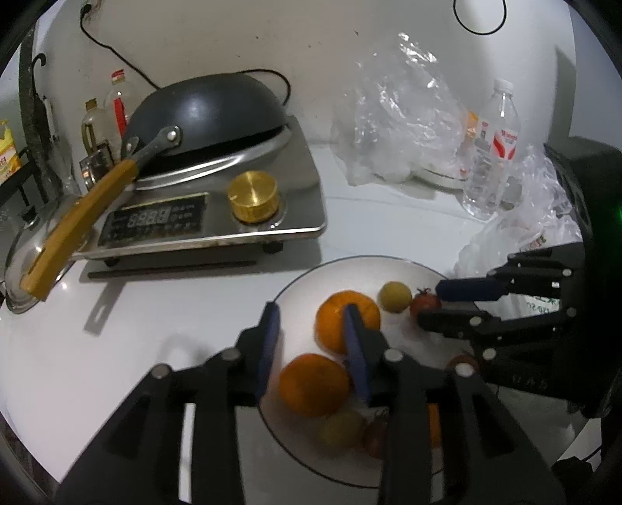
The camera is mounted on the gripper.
Give the depth of point x=419, y=73 relative to the camera. Tell me briefly. From the viewpoint of this photo, point x=419, y=73 is 21.7 cm away.
What's the distance from my viewpoint to point x=289, y=288? Tell me briefly. From where the picture was taken, point x=289, y=288 is about 17.7 cm away.
Point x=451, y=361 from point x=490, y=349, distance? Tell me briefly. In the real scene, point x=451, y=361 and point x=490, y=349 are separated by 5.9 cm, point to point.
How much distance separates the camera from point x=317, y=148? Tell me briefly. The range from the camera to point x=317, y=148 is 52.9 cm.
Point x=405, y=283 or point x=338, y=407: which one is farther away from the camera? Tell me briefly. Of point x=405, y=283 and point x=338, y=407, the one sitting further away is point x=405, y=283.
Would you say point x=451, y=361 lies more than 5.3 cm from where the camera is? yes
